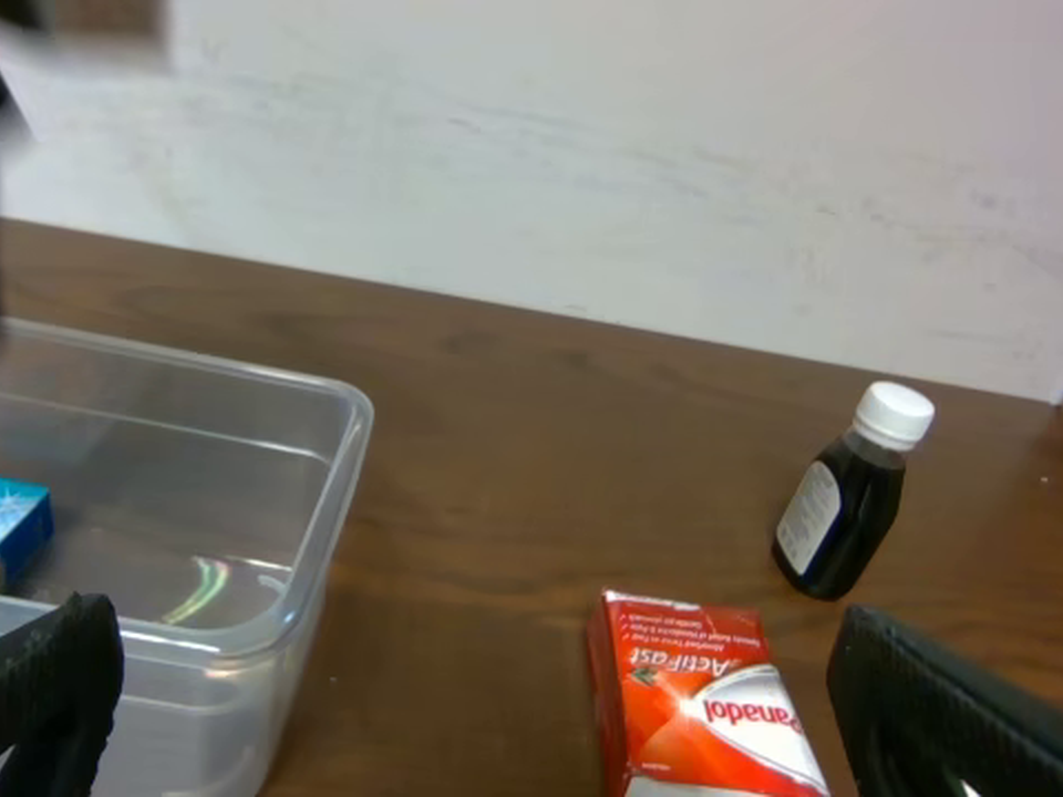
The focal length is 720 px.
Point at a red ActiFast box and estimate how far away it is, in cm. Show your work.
Position in the image: (698, 722)
Edge pixels: (596, 694), (787, 694)
Span in pixels = 787 - 596 = 191 px
Physical span ~ 6.9 cm
Distance = focal length * physical span / span in pixels = 720 * 6.9 / 191 = 26.0 cm
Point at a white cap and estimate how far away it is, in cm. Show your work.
Position in the image: (895, 410)
Edge pixels: (882, 443), (905, 388)
Span in pixels = sqrt((905 - 882)**2 + (443 - 388)**2) = 60 px
Physical span ~ 2.8 cm
Distance = focal length * physical span / span in pixels = 720 * 2.8 / 60 = 33.6 cm
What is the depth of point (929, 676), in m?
0.076
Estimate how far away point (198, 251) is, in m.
0.598
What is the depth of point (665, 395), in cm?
52.9
